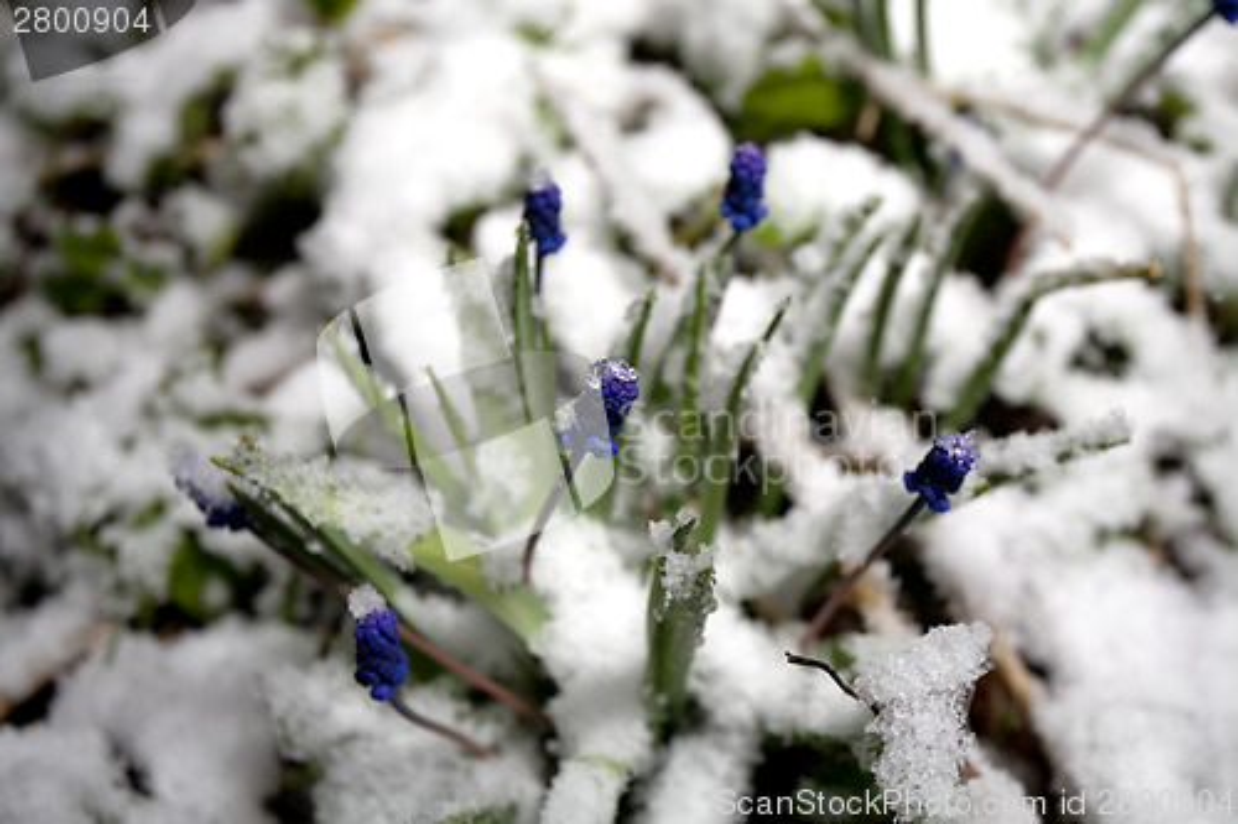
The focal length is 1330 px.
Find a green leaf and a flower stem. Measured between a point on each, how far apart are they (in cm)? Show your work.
Green leaf: at (352, 553), depth: about 37.0 cm
Flower stem: at (402, 627), depth: about 37.5 cm
Gap in the image plane: about 2.5 cm
Depth gap = 37.5 - 37.0 = 0.5 cm
Straight-line distance = sqrt(gap in the image plane^2 + depth gap^2) = sqrt(2.5^2 + 0.5^2) = 2.5 cm
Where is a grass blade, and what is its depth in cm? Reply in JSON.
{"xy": [1021, 322], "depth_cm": 41.9}
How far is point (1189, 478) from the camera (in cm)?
46.5
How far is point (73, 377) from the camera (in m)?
0.524
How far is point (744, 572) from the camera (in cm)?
41.5
